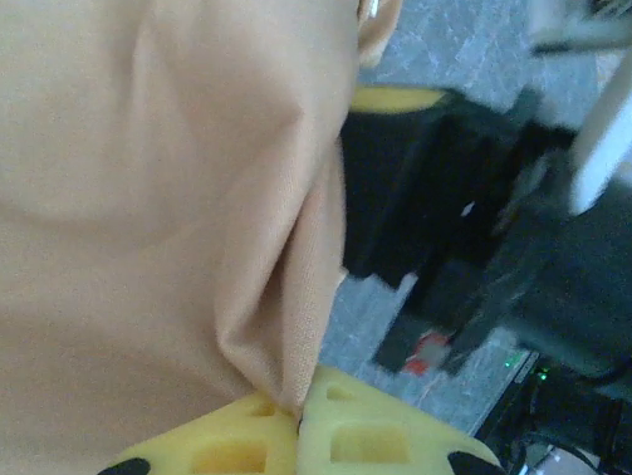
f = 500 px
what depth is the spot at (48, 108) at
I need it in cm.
14.4 cm
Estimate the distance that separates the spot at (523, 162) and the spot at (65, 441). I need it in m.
0.167 m
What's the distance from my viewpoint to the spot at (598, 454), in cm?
41.2 cm
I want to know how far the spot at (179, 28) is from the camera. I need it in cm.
14.1 cm
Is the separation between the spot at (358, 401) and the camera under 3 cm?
No
